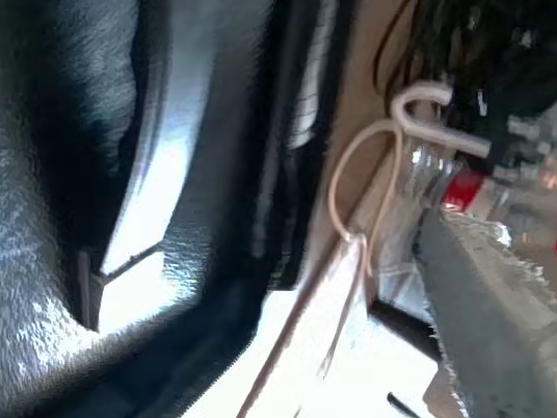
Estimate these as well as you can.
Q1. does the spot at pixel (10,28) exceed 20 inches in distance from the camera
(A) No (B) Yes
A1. A

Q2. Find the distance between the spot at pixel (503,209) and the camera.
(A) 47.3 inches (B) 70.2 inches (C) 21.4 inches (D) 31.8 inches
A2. D

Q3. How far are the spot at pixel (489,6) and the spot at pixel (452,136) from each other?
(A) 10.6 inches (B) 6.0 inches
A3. B

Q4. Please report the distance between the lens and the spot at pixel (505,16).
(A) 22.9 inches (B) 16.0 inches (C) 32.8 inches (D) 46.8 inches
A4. C

